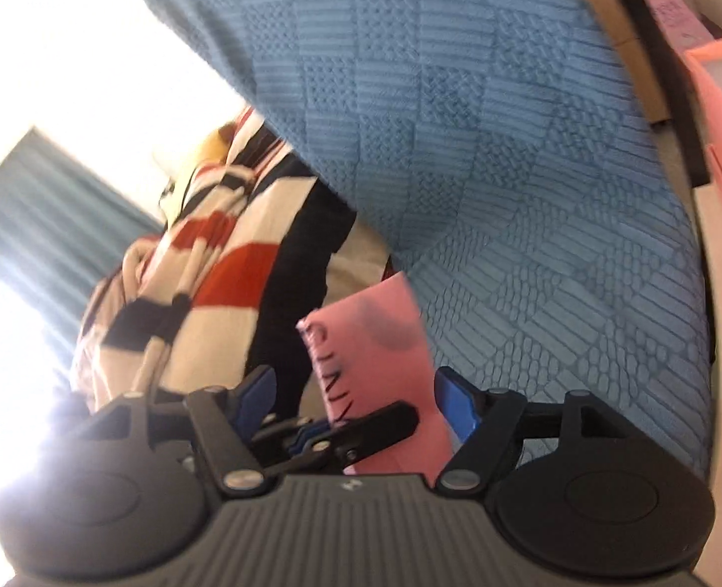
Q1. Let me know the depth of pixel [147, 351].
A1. 41.3 centimetres

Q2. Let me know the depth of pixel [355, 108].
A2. 33.3 centimetres

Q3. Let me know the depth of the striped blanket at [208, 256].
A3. 54.8 centimetres

